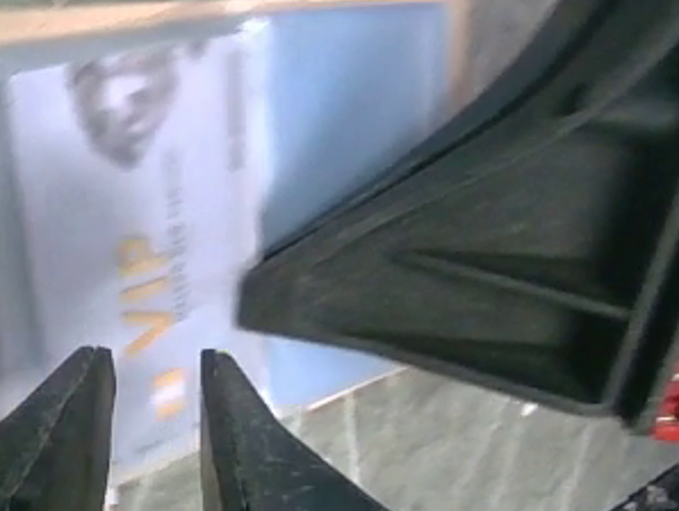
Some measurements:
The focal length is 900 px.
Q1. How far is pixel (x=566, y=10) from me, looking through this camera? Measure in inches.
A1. 7.9

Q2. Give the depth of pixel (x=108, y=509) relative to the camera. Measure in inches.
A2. 7.9

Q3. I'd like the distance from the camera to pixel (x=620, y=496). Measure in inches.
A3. 15.7

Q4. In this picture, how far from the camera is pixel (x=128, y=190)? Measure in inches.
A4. 7.3

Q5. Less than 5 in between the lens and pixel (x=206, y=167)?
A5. No.

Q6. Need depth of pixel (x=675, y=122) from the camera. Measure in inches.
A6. 7.1

